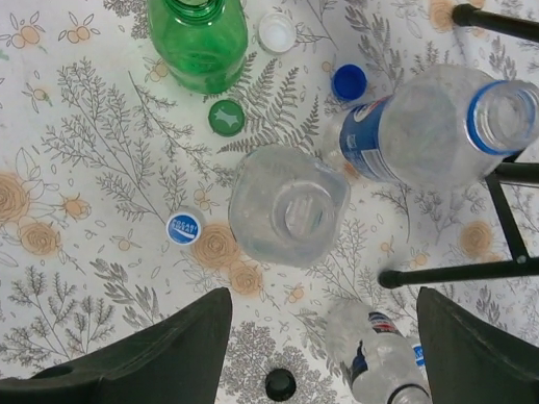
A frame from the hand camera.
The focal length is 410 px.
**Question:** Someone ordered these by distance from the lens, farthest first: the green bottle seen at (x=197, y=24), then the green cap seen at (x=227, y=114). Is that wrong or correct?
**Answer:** Wrong.

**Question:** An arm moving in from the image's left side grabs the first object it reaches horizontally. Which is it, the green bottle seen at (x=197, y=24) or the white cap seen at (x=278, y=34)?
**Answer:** The green bottle.

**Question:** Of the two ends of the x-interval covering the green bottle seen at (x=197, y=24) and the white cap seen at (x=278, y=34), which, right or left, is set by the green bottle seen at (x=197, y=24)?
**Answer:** Left.

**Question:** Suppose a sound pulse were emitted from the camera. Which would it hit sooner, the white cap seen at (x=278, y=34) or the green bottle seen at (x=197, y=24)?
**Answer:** The green bottle.

